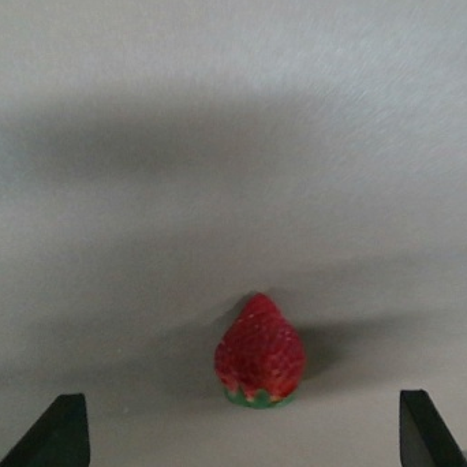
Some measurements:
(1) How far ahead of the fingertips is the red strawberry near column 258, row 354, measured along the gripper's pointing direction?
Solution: ~17 millimetres
